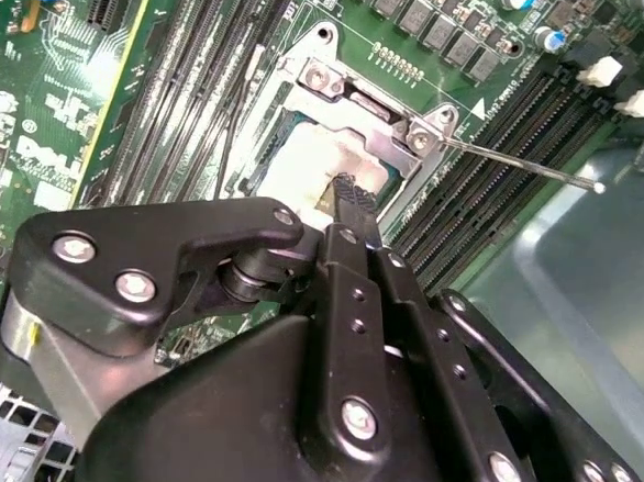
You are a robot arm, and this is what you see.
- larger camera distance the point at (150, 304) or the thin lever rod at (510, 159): thin lever rod at (510, 159)
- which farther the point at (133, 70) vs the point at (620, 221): point at (620, 221)
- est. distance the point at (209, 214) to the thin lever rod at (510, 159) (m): 0.094
